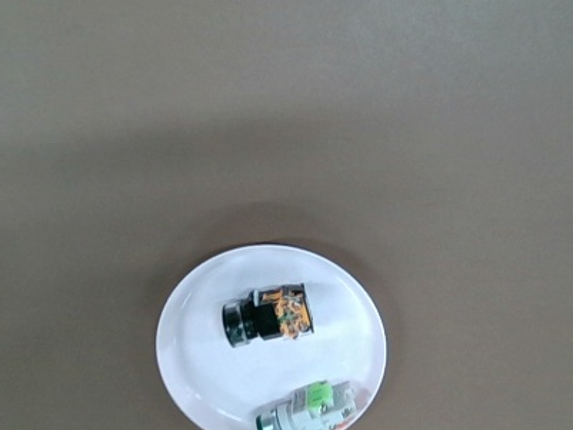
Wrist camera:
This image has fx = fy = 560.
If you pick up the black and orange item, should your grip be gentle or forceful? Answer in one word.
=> Gentle
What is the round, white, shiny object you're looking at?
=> A plate
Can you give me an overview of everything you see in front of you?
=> A round white plate sits on a plain brownish surface. On it are a black item with a clear-looking section showing orange inside, and a pale item with a bright green patch near the bottom edge of the view. The rest of the surface is empty.
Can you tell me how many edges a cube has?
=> A cube has twelve edges.
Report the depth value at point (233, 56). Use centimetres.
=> 40.1
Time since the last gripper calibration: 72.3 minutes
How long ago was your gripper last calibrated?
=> 72.3 minutes ago
